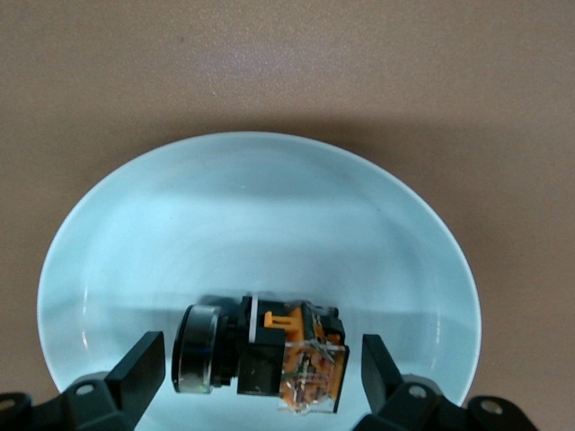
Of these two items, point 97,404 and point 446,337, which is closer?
point 97,404

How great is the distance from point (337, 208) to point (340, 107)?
4.0cm

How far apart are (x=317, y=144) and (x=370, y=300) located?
0.077m

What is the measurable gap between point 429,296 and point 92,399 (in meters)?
0.129

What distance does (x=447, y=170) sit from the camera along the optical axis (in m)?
0.139

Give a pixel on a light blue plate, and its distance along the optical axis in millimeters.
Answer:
(261,206), 144 millimeters

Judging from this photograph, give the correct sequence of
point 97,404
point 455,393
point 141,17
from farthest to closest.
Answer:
point 455,393
point 141,17
point 97,404

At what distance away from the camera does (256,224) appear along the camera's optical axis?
0.483ft

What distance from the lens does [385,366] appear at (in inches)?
4.78

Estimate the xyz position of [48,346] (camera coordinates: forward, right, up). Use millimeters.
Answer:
(148, -104, -56)

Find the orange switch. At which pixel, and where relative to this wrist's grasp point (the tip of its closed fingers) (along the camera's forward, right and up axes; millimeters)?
(269,355), offset (-32, 3, 7)

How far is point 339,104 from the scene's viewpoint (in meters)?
0.133

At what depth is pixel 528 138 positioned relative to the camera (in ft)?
0.441

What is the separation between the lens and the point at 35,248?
0.509 ft

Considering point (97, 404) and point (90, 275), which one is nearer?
point (97, 404)

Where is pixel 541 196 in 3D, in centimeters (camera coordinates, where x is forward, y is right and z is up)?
(14.1, 10.3, 0.9)

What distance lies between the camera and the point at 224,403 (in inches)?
7.00

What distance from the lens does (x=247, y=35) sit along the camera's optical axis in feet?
0.414

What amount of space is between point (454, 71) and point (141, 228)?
13.9cm
